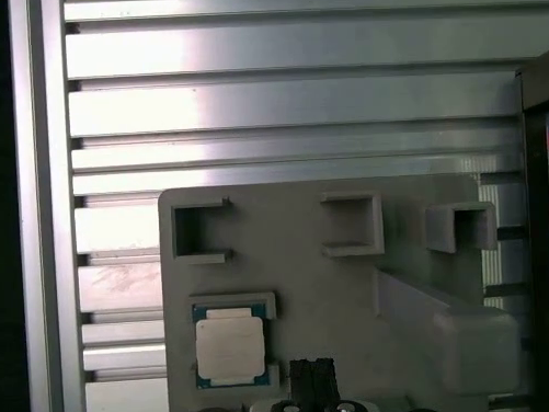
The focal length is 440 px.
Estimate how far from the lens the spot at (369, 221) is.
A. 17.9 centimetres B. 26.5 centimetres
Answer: B.
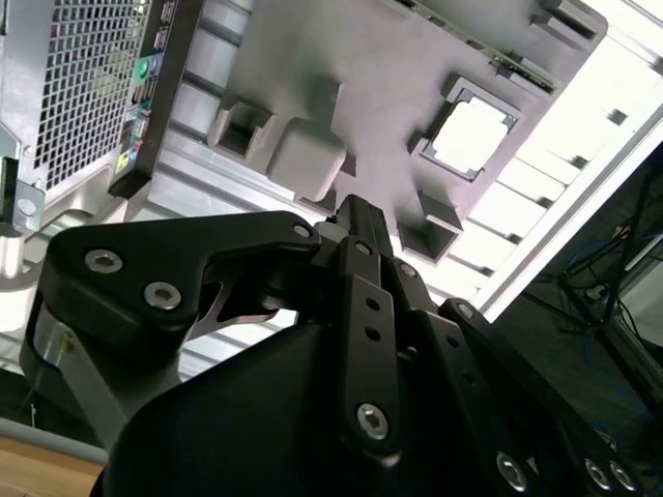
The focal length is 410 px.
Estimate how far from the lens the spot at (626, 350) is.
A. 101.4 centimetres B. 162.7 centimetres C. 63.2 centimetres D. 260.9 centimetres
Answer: A.
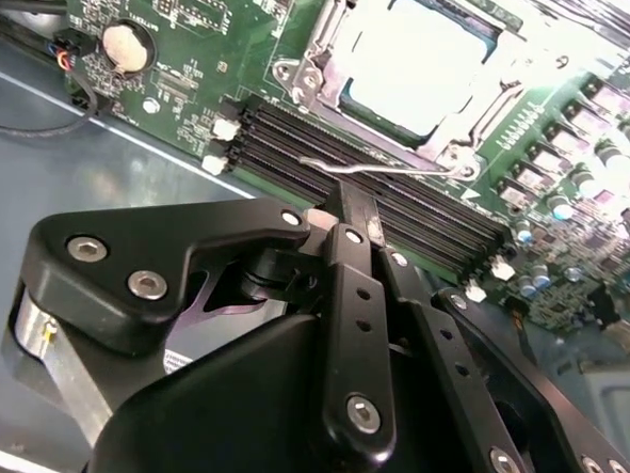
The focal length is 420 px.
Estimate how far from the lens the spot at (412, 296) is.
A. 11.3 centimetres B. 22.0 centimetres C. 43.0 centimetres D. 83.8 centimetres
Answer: A.
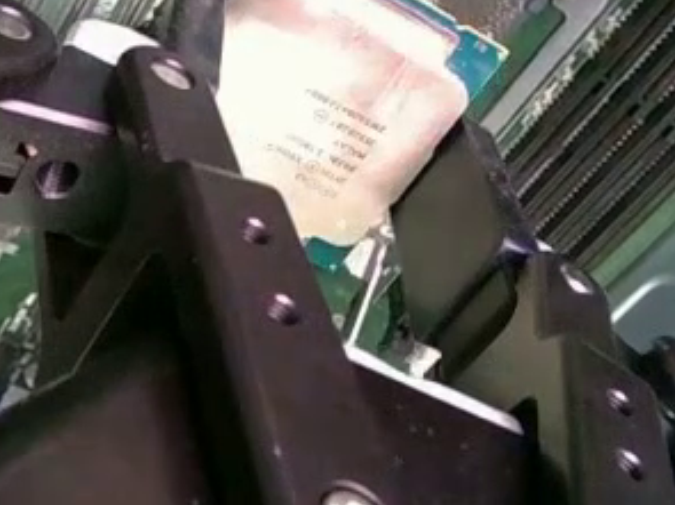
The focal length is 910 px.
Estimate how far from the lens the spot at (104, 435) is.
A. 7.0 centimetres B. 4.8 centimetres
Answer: A.
